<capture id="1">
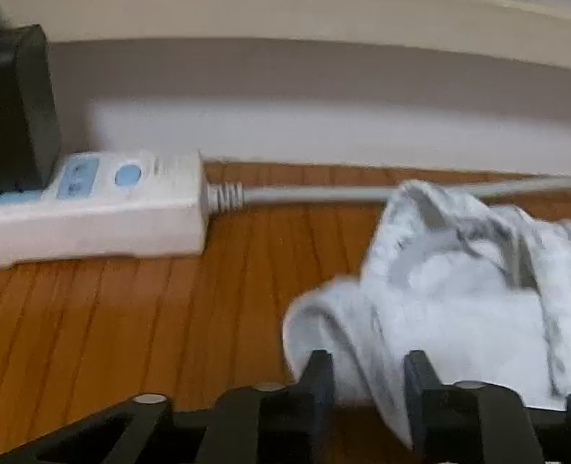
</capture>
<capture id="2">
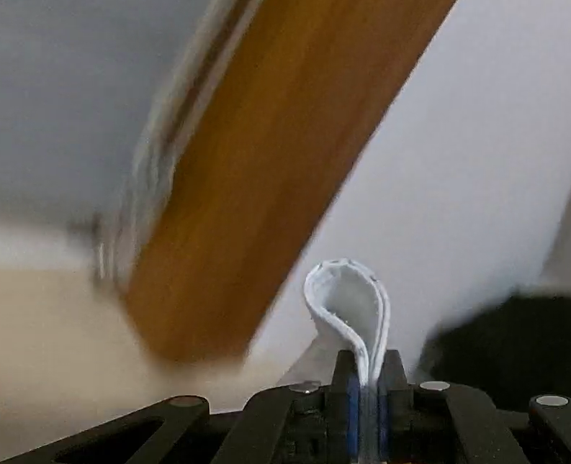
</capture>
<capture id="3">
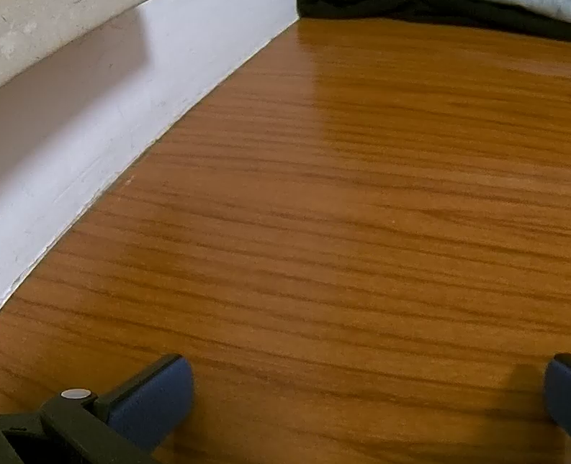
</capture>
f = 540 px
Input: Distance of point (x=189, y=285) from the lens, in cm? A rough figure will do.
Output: That's 19 centimetres.
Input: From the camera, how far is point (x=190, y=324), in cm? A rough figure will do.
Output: 18 centimetres or so.
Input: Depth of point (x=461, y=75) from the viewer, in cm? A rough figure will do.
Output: It's about 33 centimetres away.
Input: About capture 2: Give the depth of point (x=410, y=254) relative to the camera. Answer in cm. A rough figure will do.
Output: It's 51 centimetres away.
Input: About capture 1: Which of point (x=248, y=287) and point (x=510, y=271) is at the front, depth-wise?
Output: It looks like point (x=510, y=271) is nearer.
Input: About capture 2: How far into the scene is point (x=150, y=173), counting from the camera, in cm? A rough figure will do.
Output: Estimated at 34 centimetres.
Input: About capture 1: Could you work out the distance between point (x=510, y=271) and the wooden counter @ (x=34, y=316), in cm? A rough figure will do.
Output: Best guess: 19 centimetres.
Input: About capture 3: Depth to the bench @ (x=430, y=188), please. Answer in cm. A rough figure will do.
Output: Somewhere near 23 centimetres.
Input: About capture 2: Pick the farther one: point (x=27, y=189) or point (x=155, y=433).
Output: Point (x=27, y=189), I'd say.
